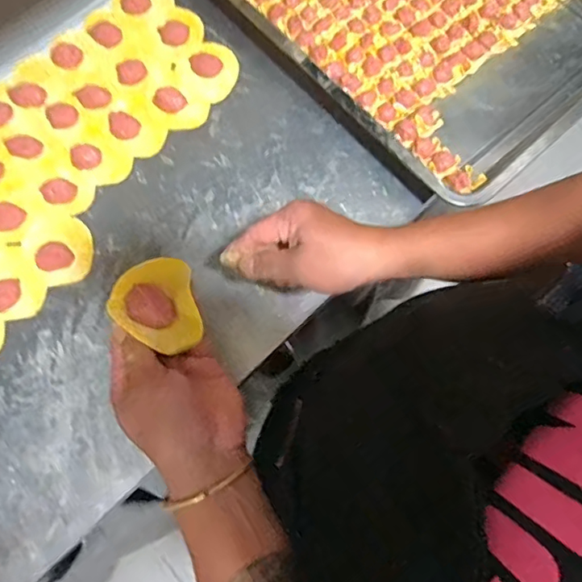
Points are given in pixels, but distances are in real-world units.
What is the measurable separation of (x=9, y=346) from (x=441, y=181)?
497 mm

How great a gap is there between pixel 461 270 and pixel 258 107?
355mm

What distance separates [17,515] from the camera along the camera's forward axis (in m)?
0.54

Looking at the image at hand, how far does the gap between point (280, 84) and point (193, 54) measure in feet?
0.39

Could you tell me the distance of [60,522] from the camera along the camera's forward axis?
53.3cm

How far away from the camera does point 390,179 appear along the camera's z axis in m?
0.62

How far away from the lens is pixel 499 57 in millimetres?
642

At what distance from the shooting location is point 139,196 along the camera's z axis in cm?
62.2

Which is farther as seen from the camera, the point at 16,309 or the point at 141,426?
the point at 16,309

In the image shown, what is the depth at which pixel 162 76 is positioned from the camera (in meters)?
0.66

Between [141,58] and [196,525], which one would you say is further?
[141,58]

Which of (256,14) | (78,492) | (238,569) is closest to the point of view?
(238,569)

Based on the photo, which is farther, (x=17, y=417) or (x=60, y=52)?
(x=60, y=52)

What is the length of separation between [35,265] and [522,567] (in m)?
0.55

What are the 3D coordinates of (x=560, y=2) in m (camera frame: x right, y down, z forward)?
(0.337, -0.363, 0.651)

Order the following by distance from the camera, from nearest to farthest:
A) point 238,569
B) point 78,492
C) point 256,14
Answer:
1. point 238,569
2. point 78,492
3. point 256,14

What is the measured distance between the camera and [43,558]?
20.80 inches

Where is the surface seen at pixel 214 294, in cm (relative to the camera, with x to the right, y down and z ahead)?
(-8.5, 0.2, 59.6)

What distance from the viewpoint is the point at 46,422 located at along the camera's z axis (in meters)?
0.56

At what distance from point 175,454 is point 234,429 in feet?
0.15

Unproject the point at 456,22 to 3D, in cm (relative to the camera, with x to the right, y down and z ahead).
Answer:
(20.3, -33.0, 63.6)

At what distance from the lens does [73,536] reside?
53.4 cm

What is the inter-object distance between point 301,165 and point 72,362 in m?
0.34
